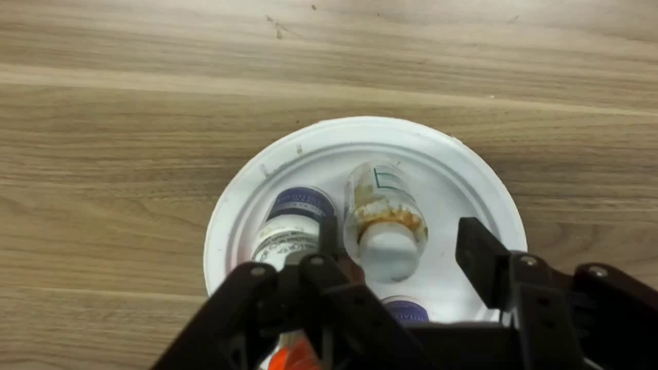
1. From this vantage point, how far off is the print-topped white bottle at x=384, y=226 (inches)?
Approx. 6.7 inches.
2. Do you know how wide the print-topped white bottle at x=384, y=226 is (inches)?
Approx. 1.5 inches.
3. Looking at this photo, what's the depth of the white plate at x=311, y=158 (inches)?
Approx. 9.4 inches.
